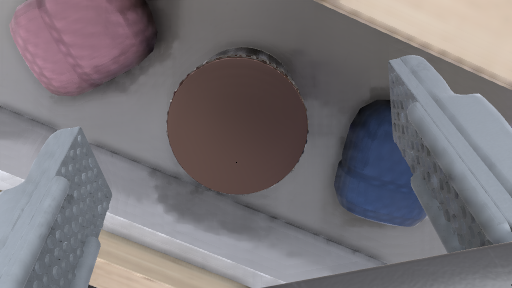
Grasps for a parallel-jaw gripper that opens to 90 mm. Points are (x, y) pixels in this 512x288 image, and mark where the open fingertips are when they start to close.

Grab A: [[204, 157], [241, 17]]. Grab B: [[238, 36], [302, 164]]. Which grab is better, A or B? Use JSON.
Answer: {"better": "B", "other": "finger_hits_object"}

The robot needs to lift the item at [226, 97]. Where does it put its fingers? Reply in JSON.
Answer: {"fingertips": [[161, 126], [285, 52]]}

